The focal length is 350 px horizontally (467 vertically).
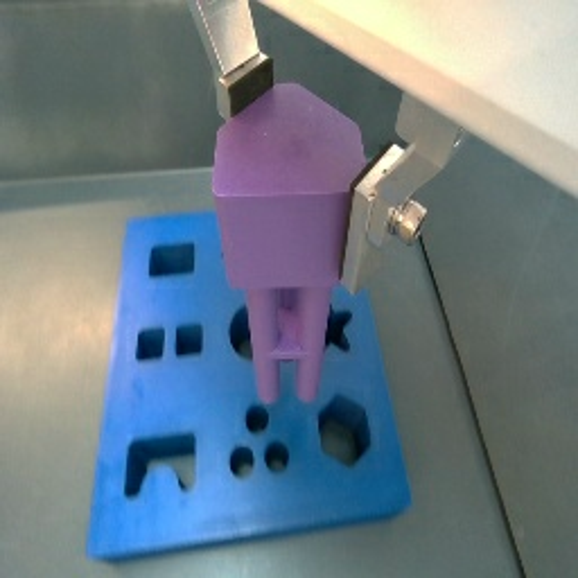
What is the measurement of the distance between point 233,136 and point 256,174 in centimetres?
1.9

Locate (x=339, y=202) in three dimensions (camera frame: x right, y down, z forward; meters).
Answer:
(0.019, -0.022, 0.117)

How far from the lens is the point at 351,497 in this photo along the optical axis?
25.3cm

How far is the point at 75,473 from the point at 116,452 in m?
0.073

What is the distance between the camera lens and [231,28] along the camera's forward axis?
12.4 centimetres

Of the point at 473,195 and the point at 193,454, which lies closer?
the point at 193,454

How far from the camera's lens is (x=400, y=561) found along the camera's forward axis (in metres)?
0.280

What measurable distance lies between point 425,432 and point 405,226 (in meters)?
0.264

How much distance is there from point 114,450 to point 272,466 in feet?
0.401

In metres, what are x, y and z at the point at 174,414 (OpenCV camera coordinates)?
(-0.084, 0.073, 0.274)

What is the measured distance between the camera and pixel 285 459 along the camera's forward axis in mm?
282

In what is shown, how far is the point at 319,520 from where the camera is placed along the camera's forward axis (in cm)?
24.7

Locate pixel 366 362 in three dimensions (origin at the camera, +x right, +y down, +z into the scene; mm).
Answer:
(71, 47, 298)

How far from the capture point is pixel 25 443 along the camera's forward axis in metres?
0.310

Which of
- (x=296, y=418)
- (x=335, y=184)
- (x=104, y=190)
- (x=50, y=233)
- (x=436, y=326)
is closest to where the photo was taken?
(x=335, y=184)

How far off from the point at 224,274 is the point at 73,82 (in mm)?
248

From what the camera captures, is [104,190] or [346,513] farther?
[104,190]

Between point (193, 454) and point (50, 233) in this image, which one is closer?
point (193, 454)

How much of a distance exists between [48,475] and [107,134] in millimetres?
290

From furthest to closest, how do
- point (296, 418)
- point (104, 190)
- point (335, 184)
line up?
point (104, 190) > point (296, 418) > point (335, 184)

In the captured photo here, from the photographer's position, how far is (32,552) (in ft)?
0.903

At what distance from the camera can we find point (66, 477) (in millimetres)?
299

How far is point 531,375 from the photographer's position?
29.7 centimetres
